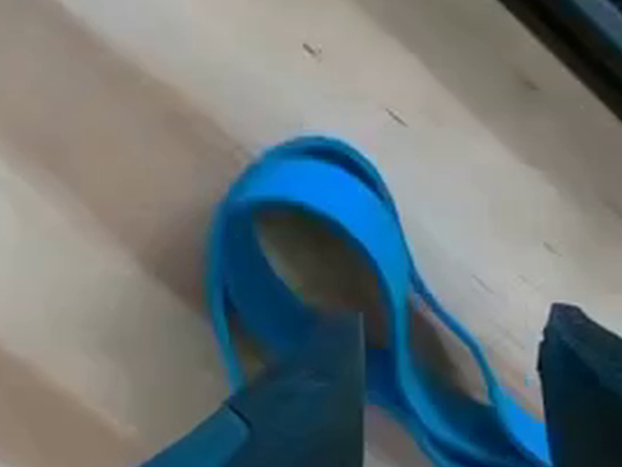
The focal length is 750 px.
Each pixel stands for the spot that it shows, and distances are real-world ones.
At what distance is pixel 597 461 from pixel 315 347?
3.4cm

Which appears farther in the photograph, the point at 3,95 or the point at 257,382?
the point at 3,95

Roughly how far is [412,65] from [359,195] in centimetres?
3.8

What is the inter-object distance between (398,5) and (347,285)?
0.208 ft

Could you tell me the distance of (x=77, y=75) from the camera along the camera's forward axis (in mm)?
152

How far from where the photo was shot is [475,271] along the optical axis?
168mm

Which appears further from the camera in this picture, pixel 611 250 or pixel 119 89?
pixel 611 250

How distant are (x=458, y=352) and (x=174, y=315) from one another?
0.062m

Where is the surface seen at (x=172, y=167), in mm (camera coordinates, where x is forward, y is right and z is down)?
(156, -28, -13)

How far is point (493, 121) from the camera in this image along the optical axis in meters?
0.170

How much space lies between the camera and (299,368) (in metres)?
0.083

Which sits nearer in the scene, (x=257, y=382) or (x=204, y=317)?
(x=257, y=382)

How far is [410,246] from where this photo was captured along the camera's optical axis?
0.165 metres

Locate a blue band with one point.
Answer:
(329, 267)

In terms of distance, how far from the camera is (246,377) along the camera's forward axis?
15.8cm

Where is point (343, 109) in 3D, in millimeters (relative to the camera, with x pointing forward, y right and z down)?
(163, 7, -27)

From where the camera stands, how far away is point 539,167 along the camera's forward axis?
0.565ft

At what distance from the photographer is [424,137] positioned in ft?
0.547
